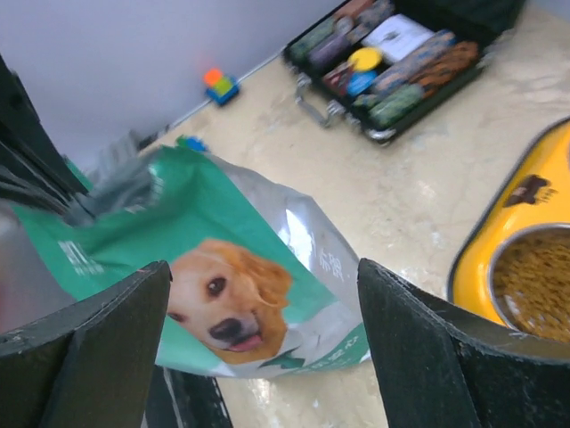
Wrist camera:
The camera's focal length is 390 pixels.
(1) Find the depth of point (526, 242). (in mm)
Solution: about 439 mm
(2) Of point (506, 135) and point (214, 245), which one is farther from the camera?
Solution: point (506, 135)
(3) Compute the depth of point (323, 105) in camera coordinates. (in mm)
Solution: about 676 mm
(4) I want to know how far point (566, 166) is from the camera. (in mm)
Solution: about 450 mm
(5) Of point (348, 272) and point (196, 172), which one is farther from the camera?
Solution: point (348, 272)
